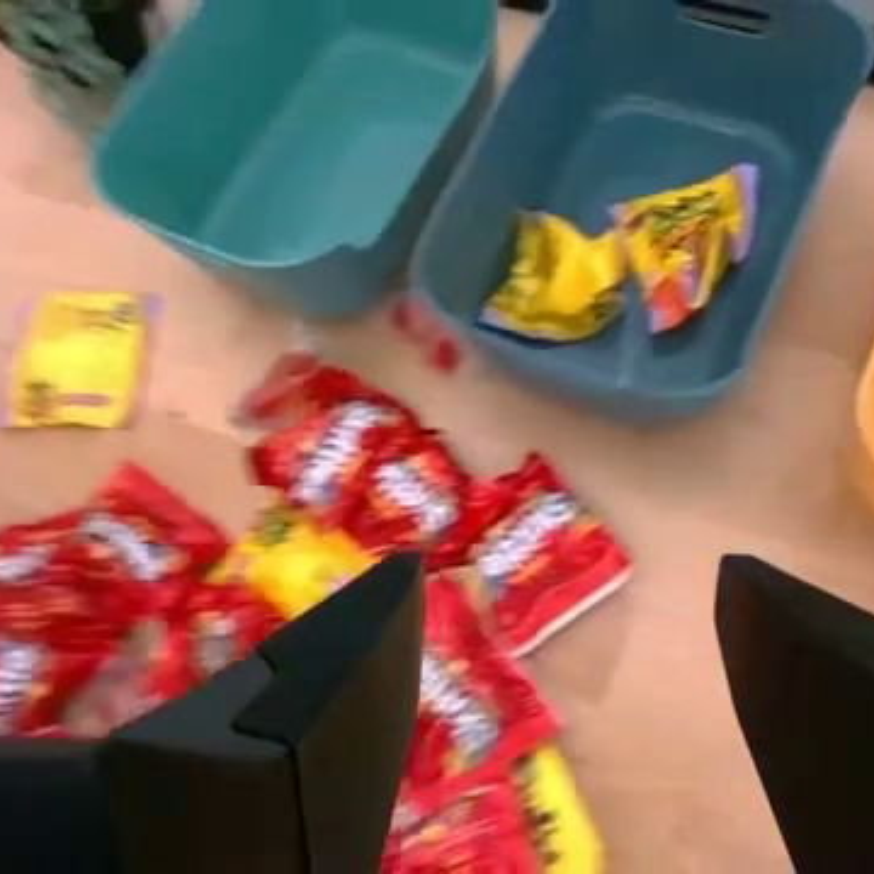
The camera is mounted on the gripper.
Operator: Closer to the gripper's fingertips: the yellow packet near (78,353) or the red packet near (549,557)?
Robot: The red packet
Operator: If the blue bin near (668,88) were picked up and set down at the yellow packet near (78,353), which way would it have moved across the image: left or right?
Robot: Left
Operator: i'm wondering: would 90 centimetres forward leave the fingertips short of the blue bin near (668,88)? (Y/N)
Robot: N
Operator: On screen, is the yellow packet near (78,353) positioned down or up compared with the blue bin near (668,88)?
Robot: Down
